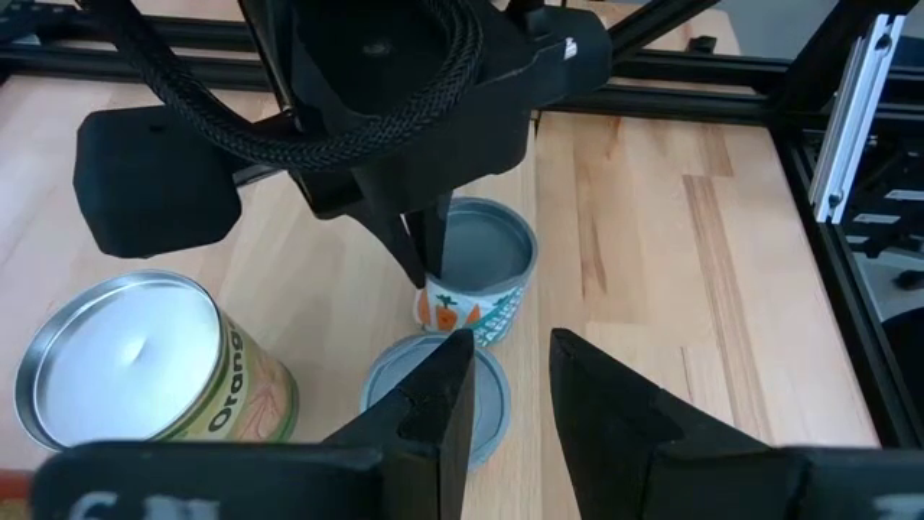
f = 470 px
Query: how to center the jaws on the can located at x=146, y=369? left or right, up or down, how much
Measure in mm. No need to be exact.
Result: 128 left / 38 down
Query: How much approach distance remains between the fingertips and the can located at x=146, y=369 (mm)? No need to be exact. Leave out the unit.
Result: 50
